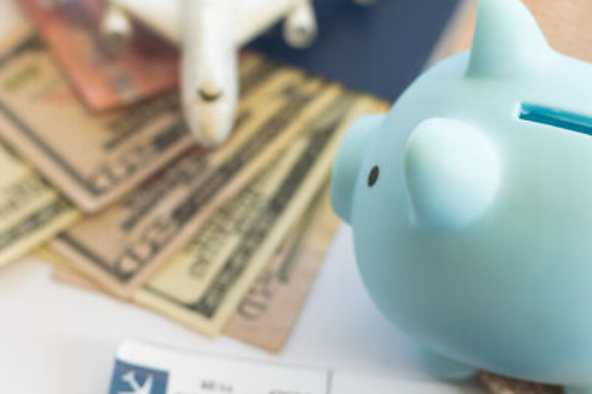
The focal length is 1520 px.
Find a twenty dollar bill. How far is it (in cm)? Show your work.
Pixel: (250, 223)
Endpoints: (173, 318), (360, 98)
Apparent span = √((360 - 173)² + (318 - 98)²) = 289 px
Real span ≈ 9.1 cm
Distance = focal length × real span / apparent span = 1520 × 9.1 / 289 = 47.9 cm
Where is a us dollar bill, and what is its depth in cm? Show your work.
Pixel: (195, 183)
Endpoints: (88, 275), (320, 79)
Apparent span = √((320 - 88)² + (275 - 79)²) = 304 px
Real span ≈ 9.8 cm
Distance = focal length × real span / apparent span = 1520 × 9.8 / 304 = 49.0 cm
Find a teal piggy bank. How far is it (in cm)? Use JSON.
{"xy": [537, 216], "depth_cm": 36.9}
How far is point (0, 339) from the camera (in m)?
0.463
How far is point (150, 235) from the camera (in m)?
0.478
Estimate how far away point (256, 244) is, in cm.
47.6
